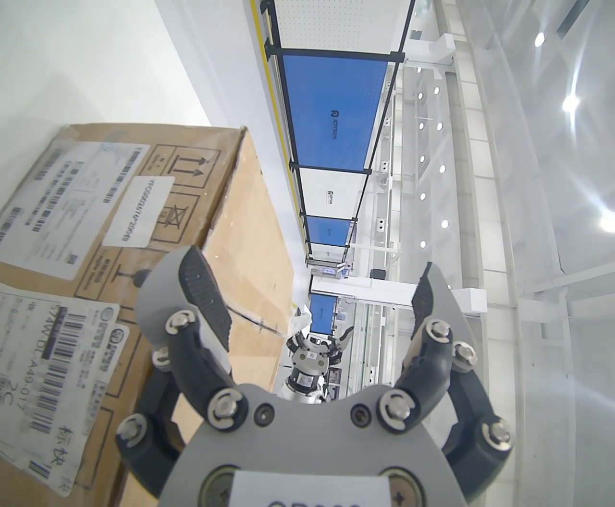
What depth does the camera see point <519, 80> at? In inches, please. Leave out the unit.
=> 156.0
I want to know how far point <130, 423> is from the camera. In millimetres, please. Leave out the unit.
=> 64
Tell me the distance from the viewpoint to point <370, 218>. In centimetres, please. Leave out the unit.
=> 663.1
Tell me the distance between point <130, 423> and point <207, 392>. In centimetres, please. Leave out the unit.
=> 2.6
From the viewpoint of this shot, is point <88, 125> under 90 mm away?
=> No.
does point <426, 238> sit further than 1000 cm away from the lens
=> No.
